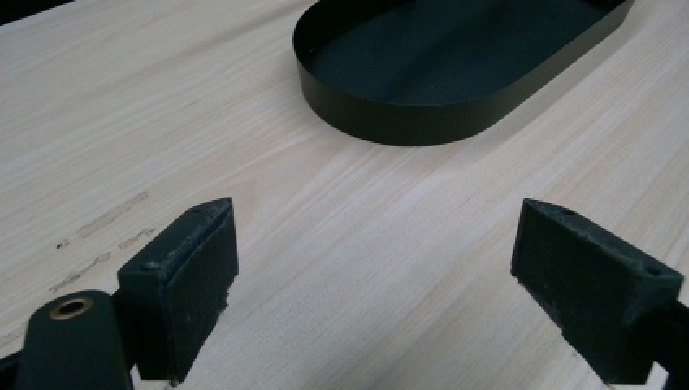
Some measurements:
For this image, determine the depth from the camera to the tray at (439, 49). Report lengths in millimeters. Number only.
260
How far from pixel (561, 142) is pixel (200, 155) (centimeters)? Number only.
21.6
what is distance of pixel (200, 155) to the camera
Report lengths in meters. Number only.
0.216
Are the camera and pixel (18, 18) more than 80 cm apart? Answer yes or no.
No.
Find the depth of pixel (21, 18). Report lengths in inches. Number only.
13.0
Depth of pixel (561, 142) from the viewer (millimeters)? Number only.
206
